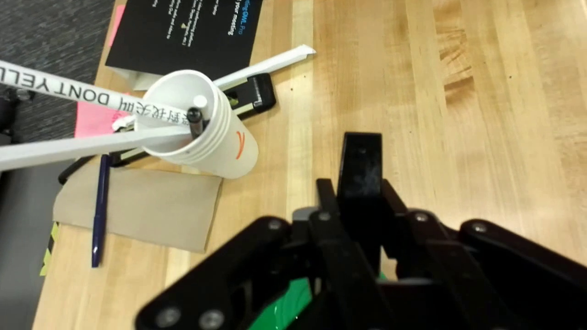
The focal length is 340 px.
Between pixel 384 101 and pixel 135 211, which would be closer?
pixel 384 101

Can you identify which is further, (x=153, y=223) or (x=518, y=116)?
(x=153, y=223)

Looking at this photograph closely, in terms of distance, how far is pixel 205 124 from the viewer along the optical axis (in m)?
0.26

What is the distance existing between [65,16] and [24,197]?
1.44 meters

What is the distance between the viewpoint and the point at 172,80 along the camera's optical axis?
0.29 meters

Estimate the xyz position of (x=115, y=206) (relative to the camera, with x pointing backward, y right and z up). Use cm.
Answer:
(-41.3, -21.8, -5.1)

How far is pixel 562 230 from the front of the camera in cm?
26.3

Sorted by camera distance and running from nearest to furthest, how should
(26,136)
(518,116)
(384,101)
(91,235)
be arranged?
(518,116)
(384,101)
(91,235)
(26,136)

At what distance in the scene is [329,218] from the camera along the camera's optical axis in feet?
0.41

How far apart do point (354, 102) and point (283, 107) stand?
81mm

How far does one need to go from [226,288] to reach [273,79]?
1.123 feet

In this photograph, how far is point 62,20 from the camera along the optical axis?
8.508 ft

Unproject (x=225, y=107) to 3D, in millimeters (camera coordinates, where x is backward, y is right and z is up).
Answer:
(-288, -58, 49)

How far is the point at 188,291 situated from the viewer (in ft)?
0.28

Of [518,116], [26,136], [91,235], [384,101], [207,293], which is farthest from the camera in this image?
[26,136]

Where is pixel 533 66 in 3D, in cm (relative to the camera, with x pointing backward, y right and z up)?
(-31.0, 22.1, 9.1)

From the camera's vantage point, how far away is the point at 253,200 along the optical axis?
0.36 m

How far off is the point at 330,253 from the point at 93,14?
119.33 inches

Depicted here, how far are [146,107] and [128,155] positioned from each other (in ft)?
0.52

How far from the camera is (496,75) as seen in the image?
0.32 m

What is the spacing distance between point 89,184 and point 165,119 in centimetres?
21.5

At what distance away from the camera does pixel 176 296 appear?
85 mm
